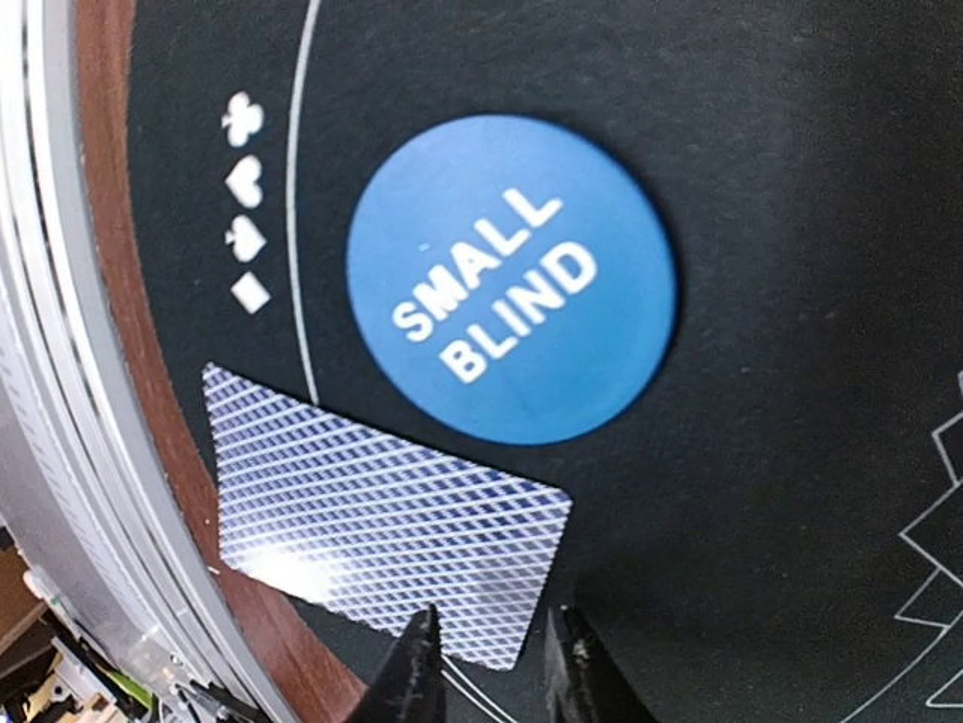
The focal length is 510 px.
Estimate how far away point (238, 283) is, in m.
0.091
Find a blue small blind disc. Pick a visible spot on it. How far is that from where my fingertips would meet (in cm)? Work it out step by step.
Where the fingertips would meet: at (497, 631), depth ≈ 9.2 cm
Blue small blind disc: at (512, 277), depth ≈ 6.8 cm
Forward = object depth − fingertip depth = 6.8 − 9.2 = -2.4 cm
Right of the fingertips ≈ 0.1 cm
Down from the fingertips ≈ -6.5 cm
Straight-line distance = √(forward² + right² + down²) = √((-2.4)² + 0.1² + (-6.5)²) = 6.9 cm
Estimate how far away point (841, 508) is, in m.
0.068
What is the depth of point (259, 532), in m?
0.123
